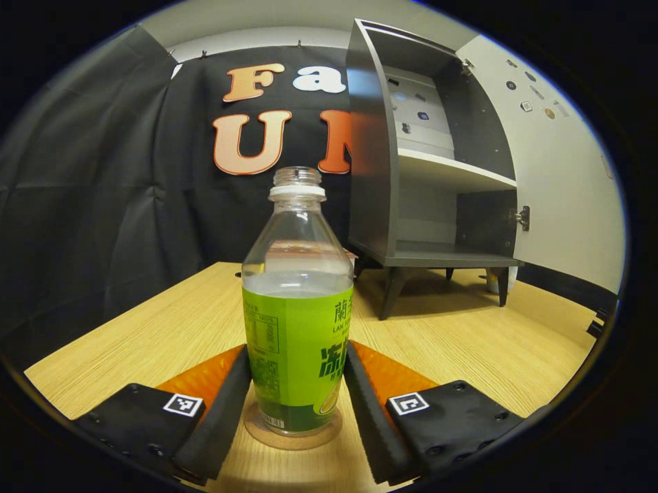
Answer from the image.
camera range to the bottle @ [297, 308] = 92 millimeters.
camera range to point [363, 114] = 444 millimeters.
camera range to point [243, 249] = 790 millimeters.
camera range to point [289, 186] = 114 millimeters.
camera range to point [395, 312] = 410 millimeters.
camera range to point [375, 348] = 282 millimeters.
